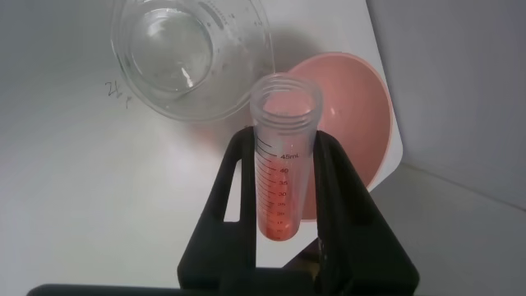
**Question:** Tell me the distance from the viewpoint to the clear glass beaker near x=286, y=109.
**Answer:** 0.116 metres

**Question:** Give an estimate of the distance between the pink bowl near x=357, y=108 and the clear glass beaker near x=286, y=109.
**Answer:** 0.177 metres

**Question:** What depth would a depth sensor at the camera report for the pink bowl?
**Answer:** 0.268 metres

